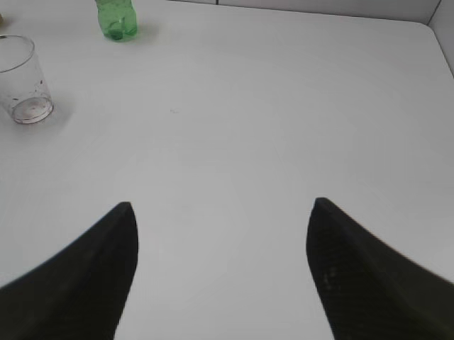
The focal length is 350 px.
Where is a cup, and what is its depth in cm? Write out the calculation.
Pixel: (25, 99)
Opposite edges: (26, 37), (26, 123)
Size in pixels = 123 - 37 = 86 px
Real size ≈ 10.2 cm
Distance from the camera = focal length × real size / size in pixels = 350 × 10.2 / 86 = 41.5 cm
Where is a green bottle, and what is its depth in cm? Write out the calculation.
Pixel: (117, 19)
Opposite edges: (98, 21), (135, 17)
Size in pixels = √((135 - 98)² + (21 - 17)²) = 37 px
Real size ≈ 5.6 cm
Distance from the camera = focal length × real size / size in pixels = 350 × 5.6 / 37 = 53.0 cm
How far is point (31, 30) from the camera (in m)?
0.57
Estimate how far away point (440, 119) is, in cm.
46.8
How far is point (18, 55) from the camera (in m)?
0.43
